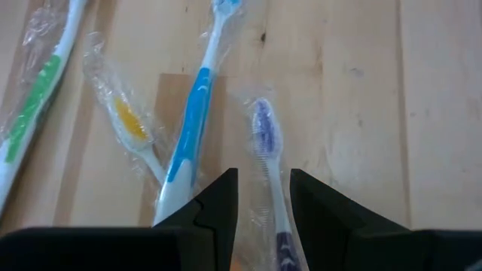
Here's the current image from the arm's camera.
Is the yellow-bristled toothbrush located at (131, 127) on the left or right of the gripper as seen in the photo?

Left

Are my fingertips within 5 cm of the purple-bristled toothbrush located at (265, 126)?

Yes

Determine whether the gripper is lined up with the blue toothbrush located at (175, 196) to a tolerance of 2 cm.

No

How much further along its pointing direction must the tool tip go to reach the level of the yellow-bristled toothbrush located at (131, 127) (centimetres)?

About 2.8 cm

